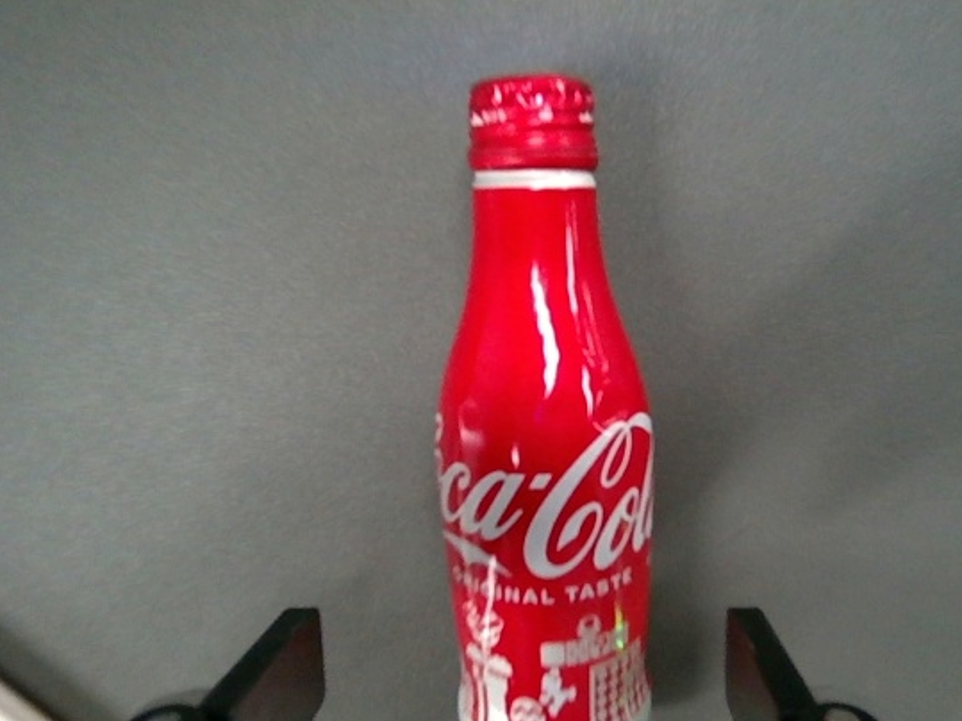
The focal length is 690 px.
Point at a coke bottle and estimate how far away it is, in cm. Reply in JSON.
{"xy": [547, 472], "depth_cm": 13.7}
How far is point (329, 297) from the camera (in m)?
0.183
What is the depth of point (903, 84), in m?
0.173
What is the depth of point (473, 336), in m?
0.146
